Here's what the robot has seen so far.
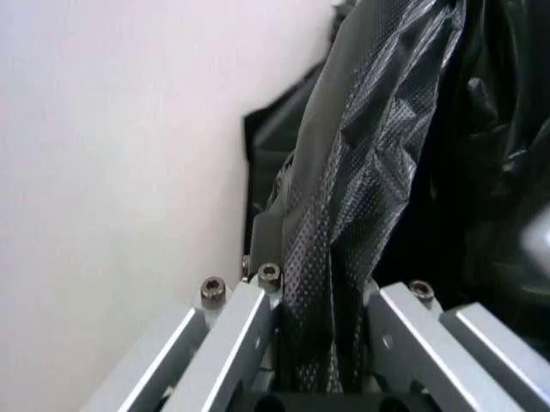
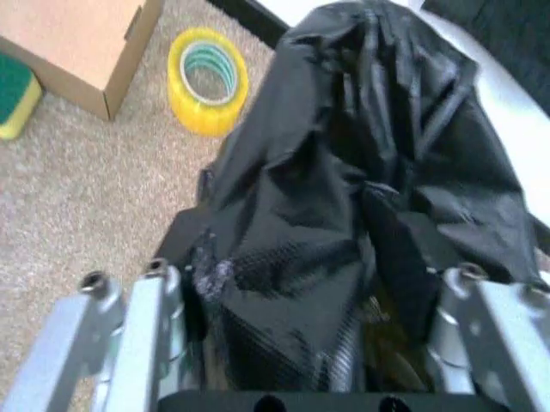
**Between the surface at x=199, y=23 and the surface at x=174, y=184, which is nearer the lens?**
The surface at x=174, y=184.

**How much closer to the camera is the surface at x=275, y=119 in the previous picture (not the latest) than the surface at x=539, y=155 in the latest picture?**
10.3 centimetres.

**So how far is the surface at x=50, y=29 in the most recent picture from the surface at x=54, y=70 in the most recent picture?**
3.6 centimetres.

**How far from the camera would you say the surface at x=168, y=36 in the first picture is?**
38.2 centimetres.

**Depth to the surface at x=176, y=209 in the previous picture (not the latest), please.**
42.1 centimetres.

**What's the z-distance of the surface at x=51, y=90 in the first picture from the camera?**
35.3 centimetres.

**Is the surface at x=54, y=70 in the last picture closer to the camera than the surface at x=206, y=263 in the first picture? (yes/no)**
Yes.

